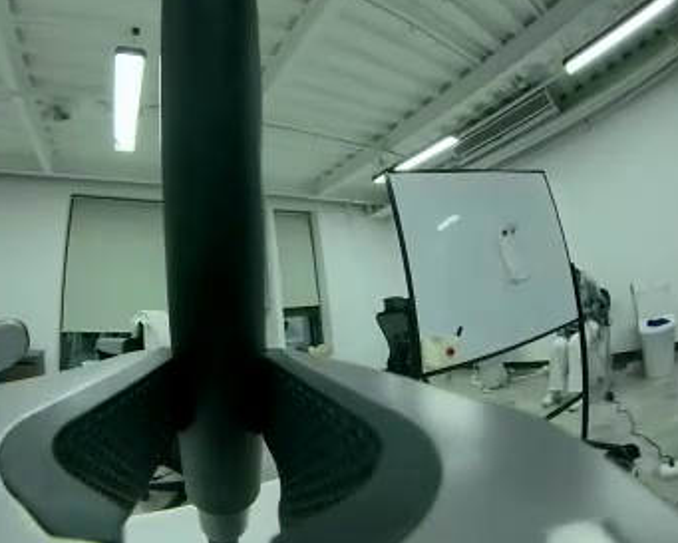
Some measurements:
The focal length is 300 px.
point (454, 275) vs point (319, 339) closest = point (454, 275)
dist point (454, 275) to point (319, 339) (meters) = 3.00
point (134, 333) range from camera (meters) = 1.46
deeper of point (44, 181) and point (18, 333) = point (44, 181)
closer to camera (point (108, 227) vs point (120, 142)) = point (120, 142)
